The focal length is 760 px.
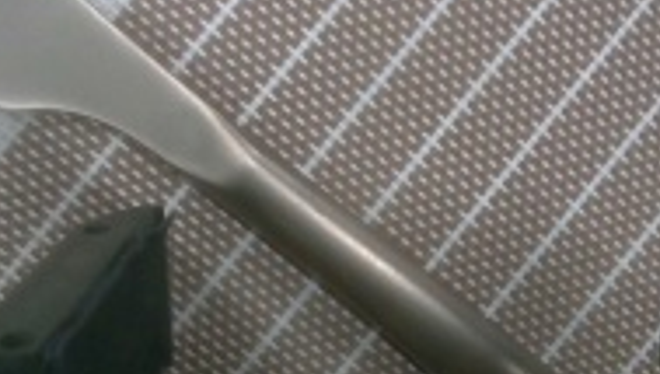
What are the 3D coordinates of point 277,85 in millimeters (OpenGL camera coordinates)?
(-9, 17, -127)

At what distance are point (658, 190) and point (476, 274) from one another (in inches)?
1.43

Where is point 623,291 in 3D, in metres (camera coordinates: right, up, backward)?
(0.053, -0.019, -0.135)

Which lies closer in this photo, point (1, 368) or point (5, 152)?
point (1, 368)

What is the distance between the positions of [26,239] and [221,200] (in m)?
0.033

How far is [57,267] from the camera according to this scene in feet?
0.260

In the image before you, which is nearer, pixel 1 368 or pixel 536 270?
pixel 1 368

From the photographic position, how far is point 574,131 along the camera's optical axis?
0.435 feet

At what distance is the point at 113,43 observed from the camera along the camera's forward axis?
4.86 inches

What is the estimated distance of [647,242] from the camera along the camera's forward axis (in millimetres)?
135

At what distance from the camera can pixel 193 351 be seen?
12.8 centimetres

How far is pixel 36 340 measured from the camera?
0.065 metres

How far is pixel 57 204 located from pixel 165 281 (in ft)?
0.130

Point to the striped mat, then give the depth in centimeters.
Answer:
[584, 5], 13.1 centimeters

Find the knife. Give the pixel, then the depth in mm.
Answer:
(309,235), 124 mm

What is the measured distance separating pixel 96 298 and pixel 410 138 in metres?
0.070

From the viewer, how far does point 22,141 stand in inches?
4.88

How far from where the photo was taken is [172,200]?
5.00 inches
